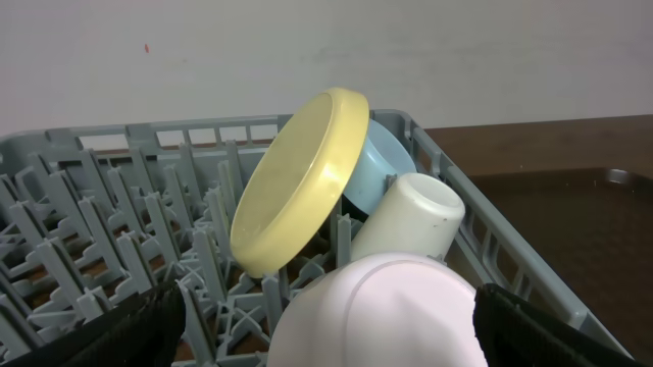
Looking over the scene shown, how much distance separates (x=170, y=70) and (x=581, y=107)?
78.8 cm

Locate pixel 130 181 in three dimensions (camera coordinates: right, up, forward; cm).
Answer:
(-26.5, 0.3, 43.9)

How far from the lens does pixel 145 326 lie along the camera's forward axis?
3.08 inches

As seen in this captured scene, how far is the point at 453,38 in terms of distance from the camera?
569 millimetres

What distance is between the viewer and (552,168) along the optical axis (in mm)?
486

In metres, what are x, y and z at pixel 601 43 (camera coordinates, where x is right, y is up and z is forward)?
(0.508, 0.262, 0.610)

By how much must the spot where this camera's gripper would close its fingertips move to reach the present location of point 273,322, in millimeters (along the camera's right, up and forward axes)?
(-35, -58, 123)

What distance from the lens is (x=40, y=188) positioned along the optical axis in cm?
40.8

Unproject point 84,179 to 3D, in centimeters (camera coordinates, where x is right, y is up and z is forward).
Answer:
(-32.1, 0.5, 43.1)

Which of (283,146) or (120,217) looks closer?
(283,146)

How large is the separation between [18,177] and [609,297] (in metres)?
0.638

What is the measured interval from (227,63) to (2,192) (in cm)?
33.6

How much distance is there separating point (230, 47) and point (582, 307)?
54.5 cm

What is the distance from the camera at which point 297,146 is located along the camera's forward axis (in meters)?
0.273

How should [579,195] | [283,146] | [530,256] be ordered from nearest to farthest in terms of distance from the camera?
[530,256]
[283,146]
[579,195]

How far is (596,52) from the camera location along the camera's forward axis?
61.8 centimetres

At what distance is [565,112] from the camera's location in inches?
26.47

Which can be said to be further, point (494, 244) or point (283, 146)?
point (283, 146)

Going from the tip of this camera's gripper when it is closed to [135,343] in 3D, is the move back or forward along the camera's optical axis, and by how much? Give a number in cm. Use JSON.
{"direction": "back", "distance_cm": 2.1}

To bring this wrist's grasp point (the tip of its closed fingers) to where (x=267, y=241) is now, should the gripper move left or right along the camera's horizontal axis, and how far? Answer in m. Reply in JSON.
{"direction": "left", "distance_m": 0.041}

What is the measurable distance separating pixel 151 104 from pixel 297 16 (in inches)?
11.27

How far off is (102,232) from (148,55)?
34.9cm

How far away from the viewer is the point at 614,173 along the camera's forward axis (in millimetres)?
454

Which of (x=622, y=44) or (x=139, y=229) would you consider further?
(x=622, y=44)

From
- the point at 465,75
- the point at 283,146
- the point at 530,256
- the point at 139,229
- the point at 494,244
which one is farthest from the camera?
the point at 465,75

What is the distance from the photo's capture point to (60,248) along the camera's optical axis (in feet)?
0.789

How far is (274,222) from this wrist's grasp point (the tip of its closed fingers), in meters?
0.136
